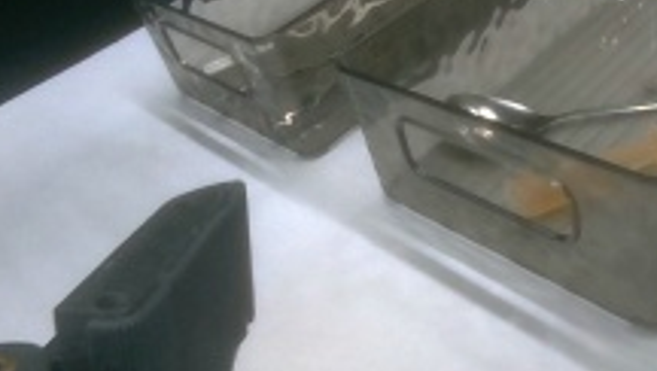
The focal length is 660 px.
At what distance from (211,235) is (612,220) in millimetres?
162

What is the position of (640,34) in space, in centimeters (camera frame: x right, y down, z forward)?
(17.8, -8.6, 35.6)

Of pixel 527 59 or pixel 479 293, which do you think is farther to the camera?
pixel 527 59

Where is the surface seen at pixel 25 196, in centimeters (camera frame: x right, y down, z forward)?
(-17.7, 0.6, 41.7)

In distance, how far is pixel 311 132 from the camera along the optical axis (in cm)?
35.6

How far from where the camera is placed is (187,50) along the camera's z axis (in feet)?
1.322

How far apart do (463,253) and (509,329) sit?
1.75 inches

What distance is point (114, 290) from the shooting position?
0.063 metres

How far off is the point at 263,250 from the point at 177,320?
256 mm

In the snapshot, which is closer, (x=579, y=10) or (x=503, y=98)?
(x=503, y=98)

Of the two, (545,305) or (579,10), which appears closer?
(545,305)

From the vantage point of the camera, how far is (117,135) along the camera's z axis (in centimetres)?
44.1

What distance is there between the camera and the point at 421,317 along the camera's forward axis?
0.263 metres

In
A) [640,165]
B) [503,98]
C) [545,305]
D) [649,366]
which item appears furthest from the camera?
[503,98]

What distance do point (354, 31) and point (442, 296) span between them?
0.152 meters

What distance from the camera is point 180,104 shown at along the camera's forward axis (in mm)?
448

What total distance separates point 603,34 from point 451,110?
0.188 metres

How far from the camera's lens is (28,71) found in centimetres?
56.7

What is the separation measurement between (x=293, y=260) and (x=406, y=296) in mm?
61

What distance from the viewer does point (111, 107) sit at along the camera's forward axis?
47.0 cm

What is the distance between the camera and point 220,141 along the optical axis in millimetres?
404

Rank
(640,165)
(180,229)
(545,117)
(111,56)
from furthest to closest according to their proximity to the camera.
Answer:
1. (111,56)
2. (545,117)
3. (640,165)
4. (180,229)

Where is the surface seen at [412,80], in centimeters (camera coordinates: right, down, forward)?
(4.0, -5.0, 31.0)
